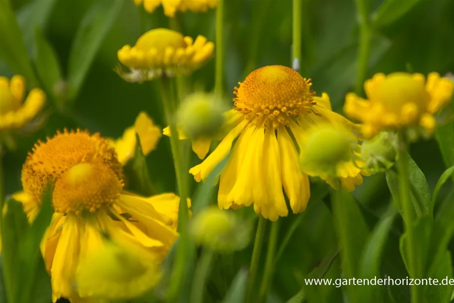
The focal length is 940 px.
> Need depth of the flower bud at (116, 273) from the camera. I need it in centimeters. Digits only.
16.2
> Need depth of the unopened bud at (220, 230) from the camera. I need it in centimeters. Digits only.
16.9
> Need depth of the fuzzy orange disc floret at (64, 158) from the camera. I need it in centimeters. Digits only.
22.1
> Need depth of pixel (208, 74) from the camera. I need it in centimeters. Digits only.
32.1
